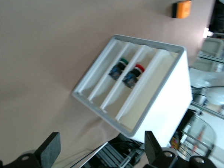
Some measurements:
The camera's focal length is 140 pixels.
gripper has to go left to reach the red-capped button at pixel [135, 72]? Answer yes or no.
no
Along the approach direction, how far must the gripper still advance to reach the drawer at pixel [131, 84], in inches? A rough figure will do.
12 inches
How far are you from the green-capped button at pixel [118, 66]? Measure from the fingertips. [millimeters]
352 millimeters
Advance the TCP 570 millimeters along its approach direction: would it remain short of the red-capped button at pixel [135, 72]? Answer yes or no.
no
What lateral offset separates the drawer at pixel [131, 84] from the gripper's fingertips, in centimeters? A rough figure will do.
7 centimeters to the right
